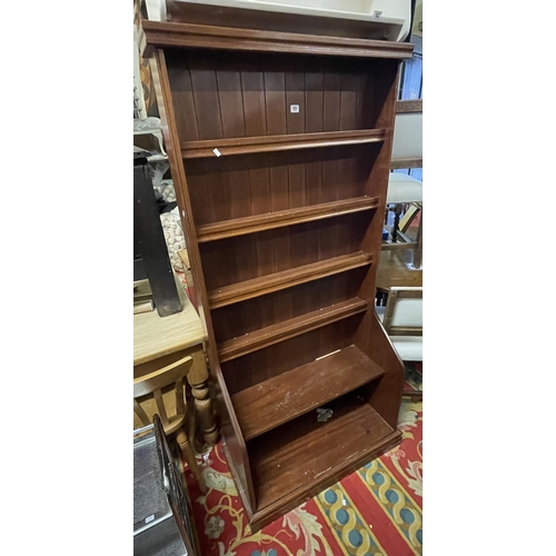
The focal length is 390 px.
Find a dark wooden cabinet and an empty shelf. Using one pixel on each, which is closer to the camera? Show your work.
Dark wooden cabinet: at (285, 244), depth ≈ 190.8 cm
Empty shelf: at (280, 142), depth ≈ 160.2 cm
Compare the depths: 160.2 < 190.8
Answer: empty shelf
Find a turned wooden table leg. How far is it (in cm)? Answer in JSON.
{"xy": [202, 398], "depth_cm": 210.7}
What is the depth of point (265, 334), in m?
1.981
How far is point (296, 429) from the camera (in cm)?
233.7
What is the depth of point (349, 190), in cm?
194.1
